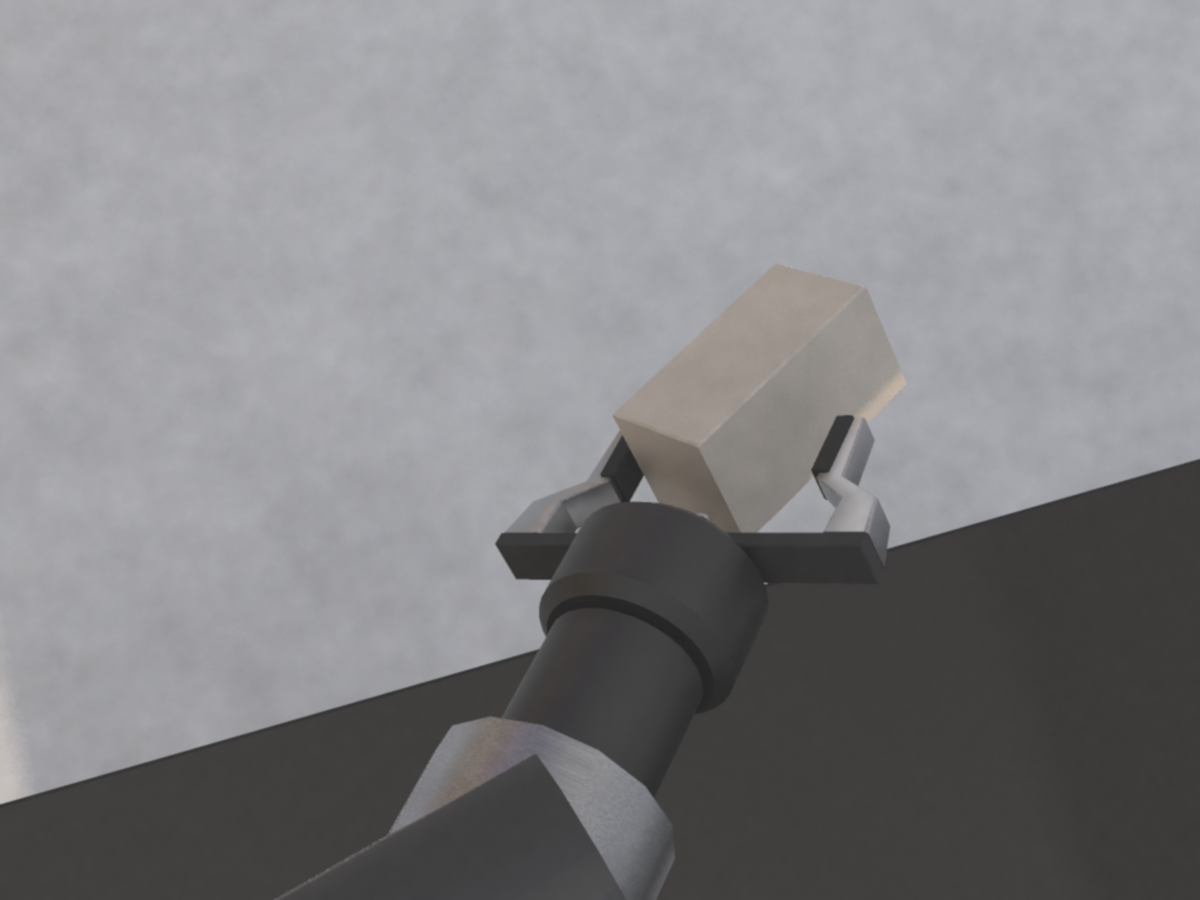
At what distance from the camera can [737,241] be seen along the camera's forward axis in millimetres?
1532

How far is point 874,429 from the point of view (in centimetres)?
148.3

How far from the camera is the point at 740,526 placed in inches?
26.78

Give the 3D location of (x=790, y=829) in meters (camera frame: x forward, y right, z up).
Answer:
(0.778, 0.071, -0.142)

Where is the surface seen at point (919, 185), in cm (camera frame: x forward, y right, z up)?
(154.5, 23.7, 19.6)

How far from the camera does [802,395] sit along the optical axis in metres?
0.68

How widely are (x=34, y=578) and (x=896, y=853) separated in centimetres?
85.0

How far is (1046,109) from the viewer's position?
1565mm

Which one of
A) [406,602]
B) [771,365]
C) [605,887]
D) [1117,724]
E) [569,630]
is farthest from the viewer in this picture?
[406,602]

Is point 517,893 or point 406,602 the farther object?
point 406,602

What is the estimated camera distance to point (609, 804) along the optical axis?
0.56m

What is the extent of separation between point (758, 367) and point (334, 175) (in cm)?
92.8

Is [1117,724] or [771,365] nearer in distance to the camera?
[771,365]

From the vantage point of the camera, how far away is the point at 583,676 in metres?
0.60

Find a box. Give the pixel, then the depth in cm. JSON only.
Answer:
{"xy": [760, 397], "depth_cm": 67.1}

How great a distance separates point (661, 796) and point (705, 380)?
0.597 ft

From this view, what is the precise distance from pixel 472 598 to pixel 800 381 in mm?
791

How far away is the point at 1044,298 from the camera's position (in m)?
1.51
